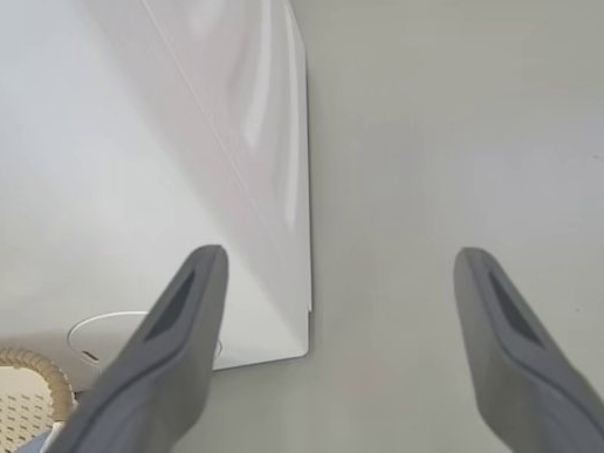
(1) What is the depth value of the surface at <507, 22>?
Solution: 0.701 metres
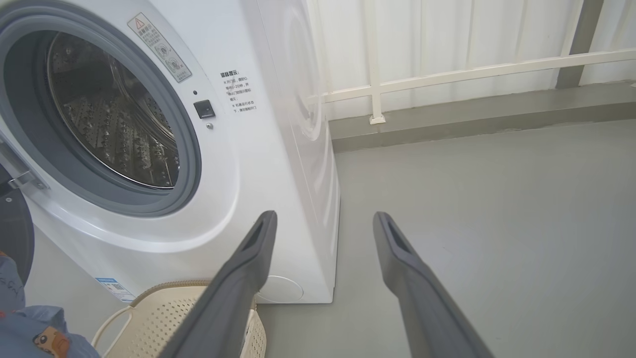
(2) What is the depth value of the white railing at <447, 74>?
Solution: 1.102 metres
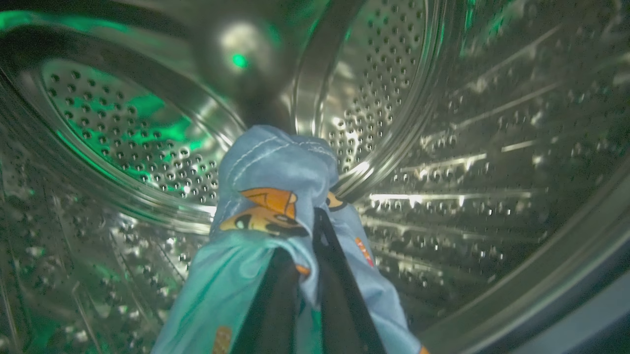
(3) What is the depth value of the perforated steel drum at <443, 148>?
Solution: 0.301 metres
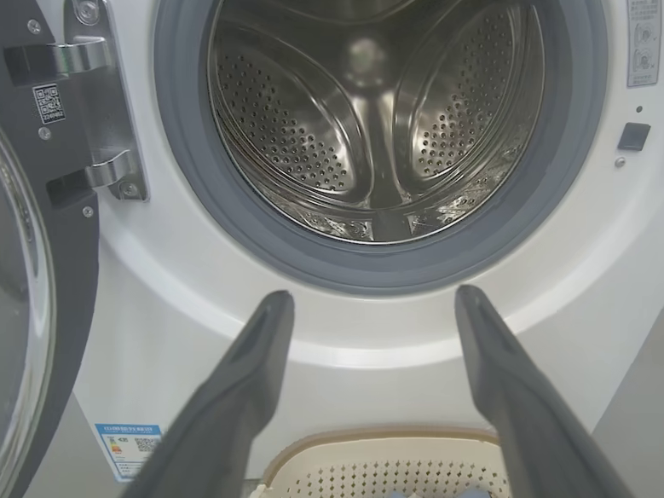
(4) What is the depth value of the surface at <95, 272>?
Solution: 0.325 metres
